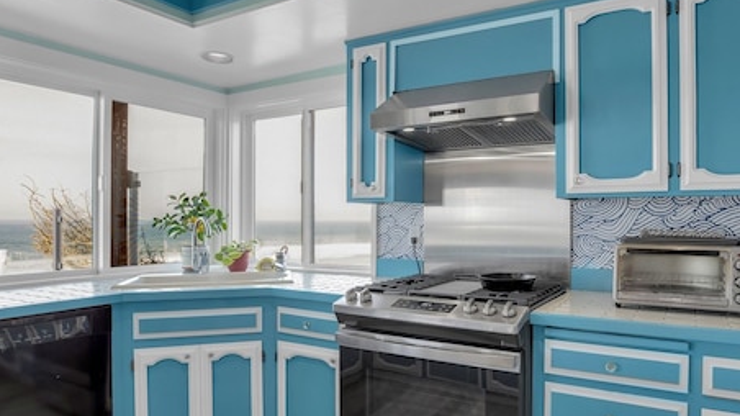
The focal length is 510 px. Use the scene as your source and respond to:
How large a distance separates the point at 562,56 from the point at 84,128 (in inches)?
108

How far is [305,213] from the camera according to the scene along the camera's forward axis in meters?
3.50

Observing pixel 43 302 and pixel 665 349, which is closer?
pixel 665 349

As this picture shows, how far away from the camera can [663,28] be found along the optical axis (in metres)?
1.92

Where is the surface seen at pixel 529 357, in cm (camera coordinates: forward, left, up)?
(183, -60, -56)

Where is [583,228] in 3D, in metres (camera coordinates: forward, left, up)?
(2.36, -1.04, -0.10)

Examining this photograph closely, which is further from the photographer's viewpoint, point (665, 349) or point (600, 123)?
point (600, 123)

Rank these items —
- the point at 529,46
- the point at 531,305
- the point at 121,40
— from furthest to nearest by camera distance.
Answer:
the point at 121,40 > the point at 529,46 > the point at 531,305

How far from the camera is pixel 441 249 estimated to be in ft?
9.15

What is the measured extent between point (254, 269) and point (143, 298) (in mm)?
950

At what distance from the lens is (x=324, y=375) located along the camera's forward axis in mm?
2463

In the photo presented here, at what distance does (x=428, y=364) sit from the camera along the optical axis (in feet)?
6.50

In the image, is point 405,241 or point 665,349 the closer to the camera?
point 665,349

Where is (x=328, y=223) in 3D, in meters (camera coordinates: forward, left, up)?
(3.41, 0.26, -0.10)

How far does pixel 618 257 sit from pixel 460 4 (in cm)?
130

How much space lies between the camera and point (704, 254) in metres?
1.76

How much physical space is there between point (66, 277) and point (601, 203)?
2.91 m

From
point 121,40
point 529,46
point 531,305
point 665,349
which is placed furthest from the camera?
point 121,40

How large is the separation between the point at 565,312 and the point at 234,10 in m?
1.99

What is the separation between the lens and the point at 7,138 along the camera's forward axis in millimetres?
2932

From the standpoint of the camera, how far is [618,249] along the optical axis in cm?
190

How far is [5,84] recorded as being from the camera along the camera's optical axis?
292cm

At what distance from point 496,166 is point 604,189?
26.3 inches
